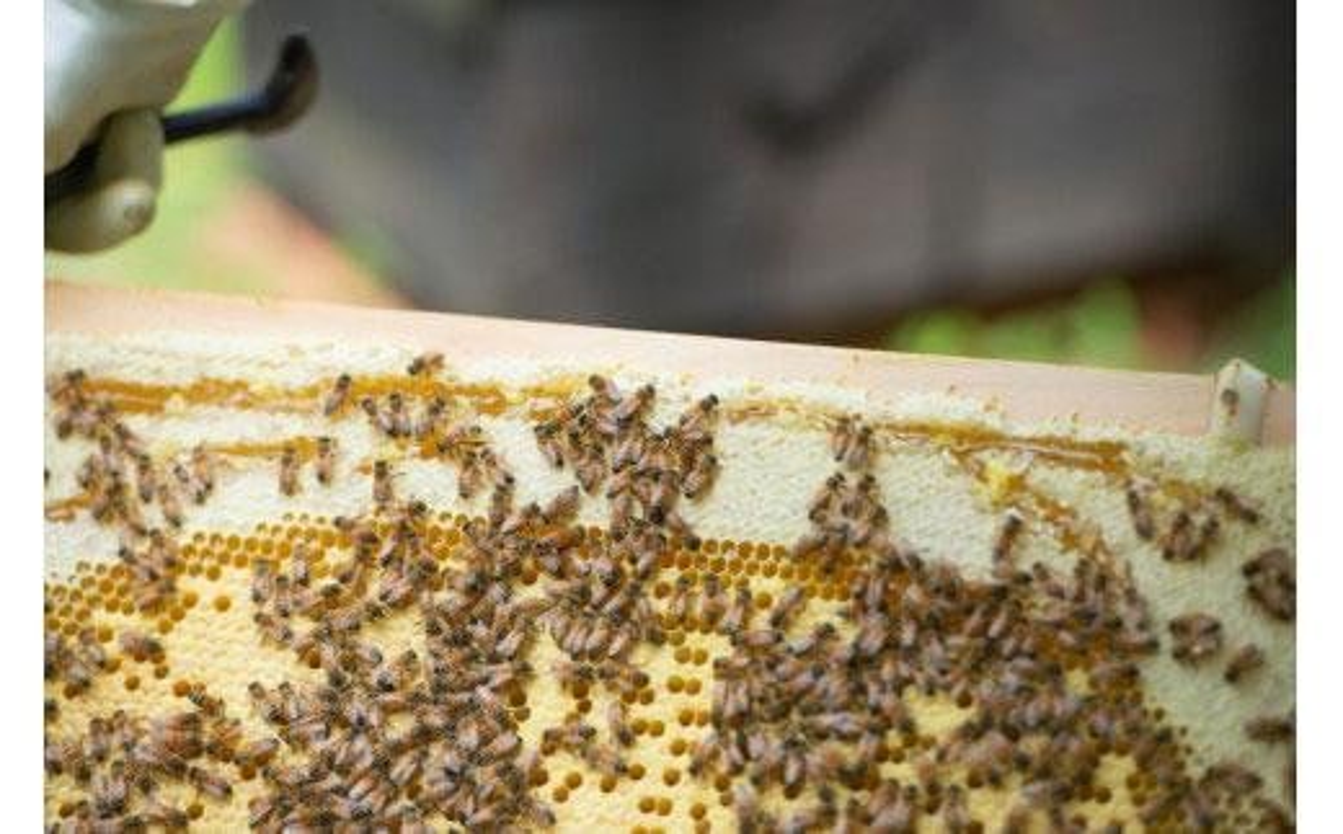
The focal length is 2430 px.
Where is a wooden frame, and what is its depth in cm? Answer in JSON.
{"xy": [677, 355], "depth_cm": 72.2}
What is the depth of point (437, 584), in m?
0.712
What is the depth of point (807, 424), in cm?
71.6
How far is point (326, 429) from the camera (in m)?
0.727
